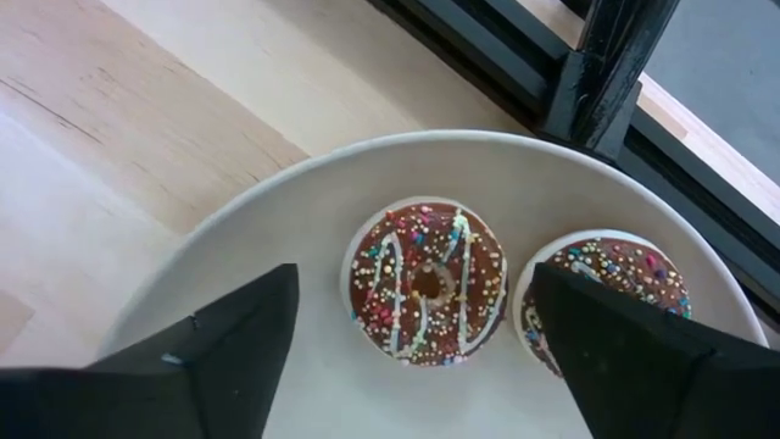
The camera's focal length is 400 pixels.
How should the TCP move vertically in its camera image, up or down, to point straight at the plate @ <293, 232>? up
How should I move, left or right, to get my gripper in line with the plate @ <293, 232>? left
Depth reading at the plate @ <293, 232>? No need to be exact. about 11 cm
